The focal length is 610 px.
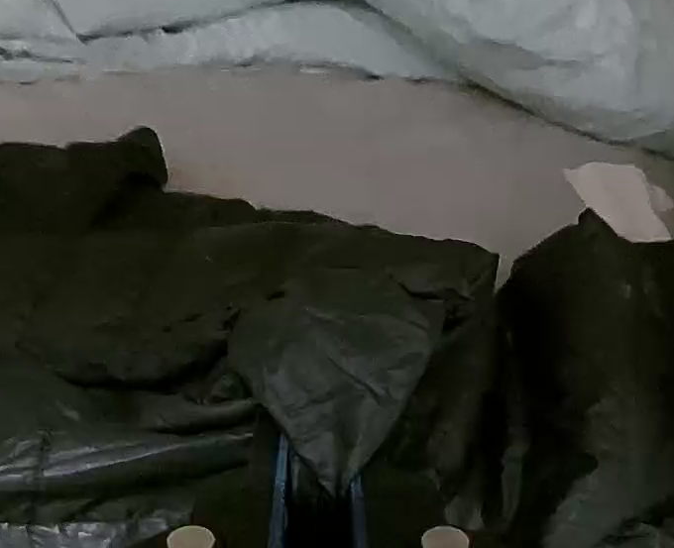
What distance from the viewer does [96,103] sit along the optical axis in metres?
0.404

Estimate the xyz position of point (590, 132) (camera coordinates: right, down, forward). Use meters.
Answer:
(0.233, -0.129, 0.516)

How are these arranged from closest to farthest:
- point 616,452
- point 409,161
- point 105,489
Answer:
point 105,489, point 616,452, point 409,161

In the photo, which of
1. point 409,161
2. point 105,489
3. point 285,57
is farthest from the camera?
point 285,57

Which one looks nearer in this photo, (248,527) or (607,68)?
(248,527)

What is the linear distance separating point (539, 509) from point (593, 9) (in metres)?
0.420

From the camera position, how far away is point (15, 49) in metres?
0.393

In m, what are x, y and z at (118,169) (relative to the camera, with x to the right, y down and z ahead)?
(-0.108, -0.052, 0.287)

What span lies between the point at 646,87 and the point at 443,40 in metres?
0.198

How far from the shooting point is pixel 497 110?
52.2 cm

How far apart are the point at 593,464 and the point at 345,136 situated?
12.10 inches

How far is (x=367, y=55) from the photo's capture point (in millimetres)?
505

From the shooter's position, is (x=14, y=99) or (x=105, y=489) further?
(x=14, y=99)

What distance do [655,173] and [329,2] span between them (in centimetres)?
33.3

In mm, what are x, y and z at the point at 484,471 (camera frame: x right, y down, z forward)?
(55, 73, 213)

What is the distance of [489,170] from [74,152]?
0.293 m

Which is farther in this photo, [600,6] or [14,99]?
[600,6]

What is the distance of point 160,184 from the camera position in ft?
1.000

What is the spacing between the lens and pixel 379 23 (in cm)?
49.8

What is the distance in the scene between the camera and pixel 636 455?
0.195 meters

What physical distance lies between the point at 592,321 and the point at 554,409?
39 millimetres

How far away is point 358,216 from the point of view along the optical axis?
370 millimetres

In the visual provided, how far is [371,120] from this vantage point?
0.459m
